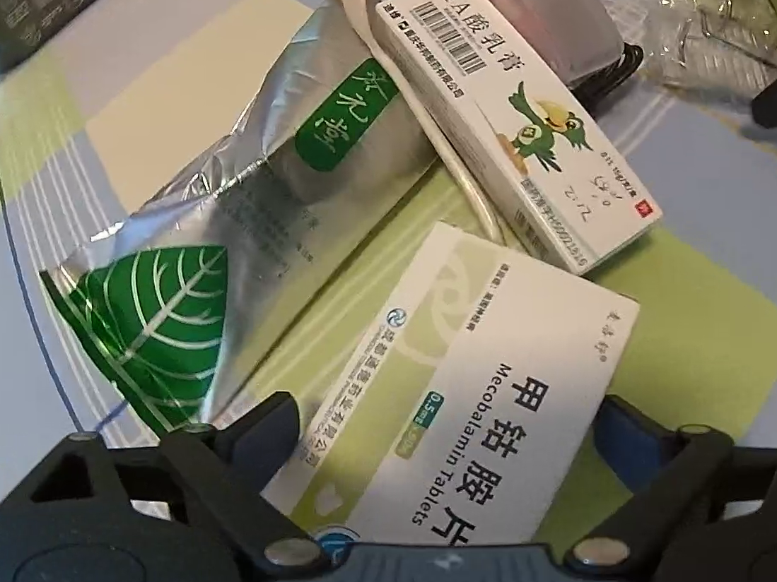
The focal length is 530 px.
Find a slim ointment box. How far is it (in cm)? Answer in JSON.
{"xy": [538, 154], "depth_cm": 16.5}
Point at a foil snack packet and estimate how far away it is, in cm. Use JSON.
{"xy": [177, 300], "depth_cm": 15.6}
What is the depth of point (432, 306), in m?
0.15
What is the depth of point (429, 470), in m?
0.13
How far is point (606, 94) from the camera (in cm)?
21.4
